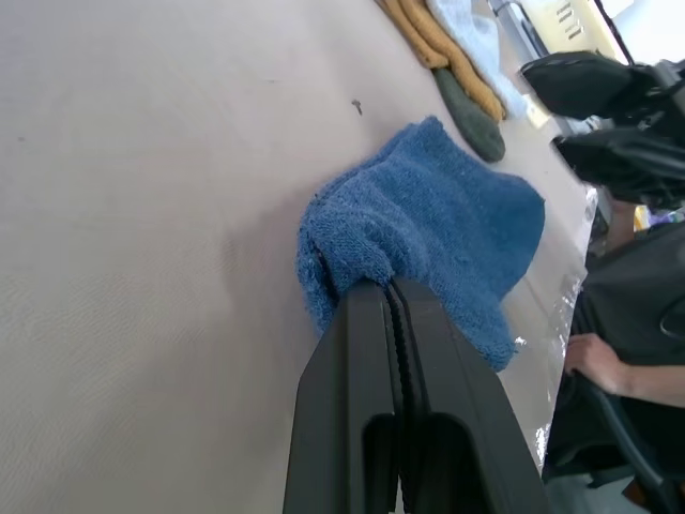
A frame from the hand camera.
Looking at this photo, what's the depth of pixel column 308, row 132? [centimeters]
16.9
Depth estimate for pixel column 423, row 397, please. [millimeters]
61
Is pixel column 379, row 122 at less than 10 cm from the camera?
no
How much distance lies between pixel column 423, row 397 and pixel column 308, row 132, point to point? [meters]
0.132
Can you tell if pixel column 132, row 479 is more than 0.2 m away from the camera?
no
